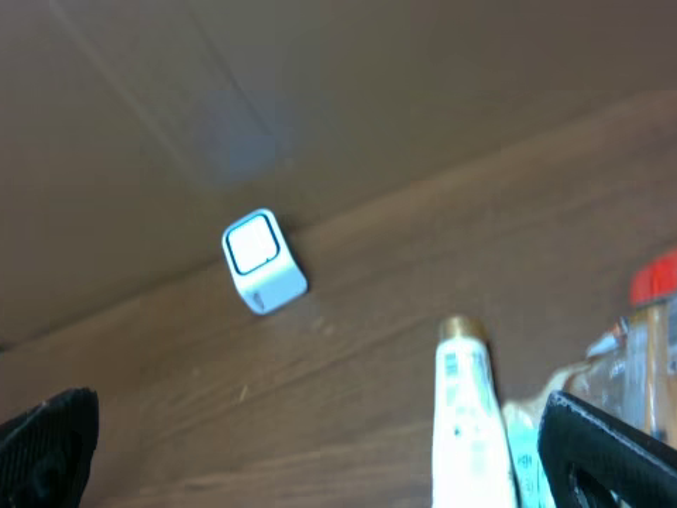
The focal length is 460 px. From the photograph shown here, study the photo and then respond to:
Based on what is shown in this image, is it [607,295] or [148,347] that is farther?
[148,347]

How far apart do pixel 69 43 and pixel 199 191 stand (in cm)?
25.8

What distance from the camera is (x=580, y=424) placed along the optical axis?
8.4 cm

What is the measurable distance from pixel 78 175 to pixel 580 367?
0.709m

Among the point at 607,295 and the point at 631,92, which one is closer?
the point at 607,295

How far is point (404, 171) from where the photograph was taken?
27.52 inches

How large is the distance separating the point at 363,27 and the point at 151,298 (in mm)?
583

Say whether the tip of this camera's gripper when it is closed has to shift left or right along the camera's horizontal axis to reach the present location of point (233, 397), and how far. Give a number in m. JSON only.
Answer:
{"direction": "left", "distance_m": 0.130}

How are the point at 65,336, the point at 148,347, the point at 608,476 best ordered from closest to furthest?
1. the point at 608,476
2. the point at 148,347
3. the point at 65,336

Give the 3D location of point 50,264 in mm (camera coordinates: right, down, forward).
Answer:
(-529, 19, 809)

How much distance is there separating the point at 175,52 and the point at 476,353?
1.643 feet

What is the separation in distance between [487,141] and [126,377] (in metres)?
0.656

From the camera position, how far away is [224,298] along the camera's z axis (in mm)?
726

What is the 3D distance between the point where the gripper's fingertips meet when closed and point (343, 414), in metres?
0.424

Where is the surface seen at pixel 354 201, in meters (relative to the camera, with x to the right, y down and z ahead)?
(0.025, -0.084, 0.733)

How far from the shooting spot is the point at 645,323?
36.5cm

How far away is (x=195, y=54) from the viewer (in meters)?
0.569

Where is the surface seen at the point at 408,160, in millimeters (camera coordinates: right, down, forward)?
(103, -140, 686)

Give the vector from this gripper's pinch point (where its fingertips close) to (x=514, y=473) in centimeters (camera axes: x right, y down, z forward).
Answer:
(14.3, 13.8, 27.0)

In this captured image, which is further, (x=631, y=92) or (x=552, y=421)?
(x=631, y=92)

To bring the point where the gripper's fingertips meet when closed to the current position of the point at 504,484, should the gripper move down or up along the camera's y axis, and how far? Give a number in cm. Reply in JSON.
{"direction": "down", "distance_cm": 14.4}

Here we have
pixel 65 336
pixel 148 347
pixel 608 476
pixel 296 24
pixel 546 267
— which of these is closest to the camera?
pixel 608 476

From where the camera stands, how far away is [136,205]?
727 mm

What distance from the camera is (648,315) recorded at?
367mm

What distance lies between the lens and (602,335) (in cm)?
43.4

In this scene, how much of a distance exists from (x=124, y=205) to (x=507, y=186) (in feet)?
1.907

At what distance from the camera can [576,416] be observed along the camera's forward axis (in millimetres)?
85
